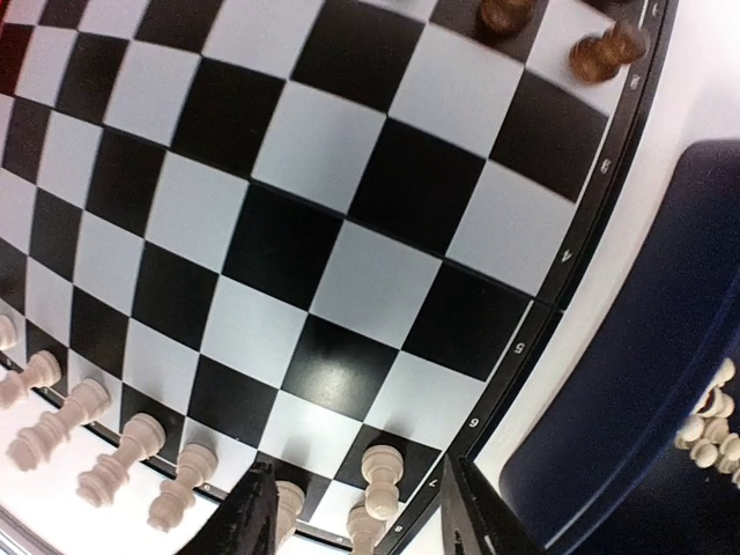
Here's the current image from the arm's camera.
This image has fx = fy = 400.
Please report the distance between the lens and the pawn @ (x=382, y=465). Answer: 128 mm
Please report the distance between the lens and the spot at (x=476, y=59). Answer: 101 mm
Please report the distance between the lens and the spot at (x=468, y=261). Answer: 117 mm
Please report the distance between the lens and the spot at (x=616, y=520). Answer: 155 mm
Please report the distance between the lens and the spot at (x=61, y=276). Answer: 132 mm
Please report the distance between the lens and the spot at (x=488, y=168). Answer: 109 mm
